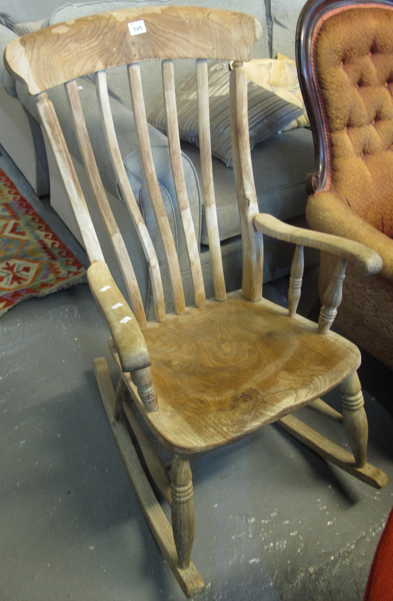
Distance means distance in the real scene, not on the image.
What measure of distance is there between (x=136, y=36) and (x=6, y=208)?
1608 millimetres

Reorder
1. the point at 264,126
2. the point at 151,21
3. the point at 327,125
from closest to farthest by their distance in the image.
the point at 151,21 → the point at 327,125 → the point at 264,126

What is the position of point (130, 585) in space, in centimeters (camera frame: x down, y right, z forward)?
(59, -14, 85)

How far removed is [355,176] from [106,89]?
2.43 feet

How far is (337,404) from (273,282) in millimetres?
598

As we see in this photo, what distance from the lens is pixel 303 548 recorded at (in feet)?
2.97

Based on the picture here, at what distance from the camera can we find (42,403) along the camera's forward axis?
3.99ft

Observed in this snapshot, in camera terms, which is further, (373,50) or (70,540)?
(373,50)

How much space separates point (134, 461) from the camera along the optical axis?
1020 mm

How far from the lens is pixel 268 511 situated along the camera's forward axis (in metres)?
0.97

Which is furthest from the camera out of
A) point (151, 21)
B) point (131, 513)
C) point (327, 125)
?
point (327, 125)

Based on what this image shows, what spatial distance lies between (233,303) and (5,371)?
0.79 meters

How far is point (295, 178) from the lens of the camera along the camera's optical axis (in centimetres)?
141

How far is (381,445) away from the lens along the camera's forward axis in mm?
1096

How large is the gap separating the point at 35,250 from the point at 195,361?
4.19 ft

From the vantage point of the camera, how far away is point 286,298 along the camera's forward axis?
1569 millimetres

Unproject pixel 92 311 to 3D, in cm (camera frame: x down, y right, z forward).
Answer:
(4, -39, 153)

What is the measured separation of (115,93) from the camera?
1.50 metres

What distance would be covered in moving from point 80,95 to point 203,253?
22.7 inches

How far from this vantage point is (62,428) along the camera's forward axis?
1.15 meters

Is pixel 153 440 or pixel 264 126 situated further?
pixel 264 126

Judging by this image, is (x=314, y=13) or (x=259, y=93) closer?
(x=314, y=13)

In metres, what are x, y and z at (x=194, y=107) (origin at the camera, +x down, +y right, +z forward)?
(-0.66, -0.01, 1.41)
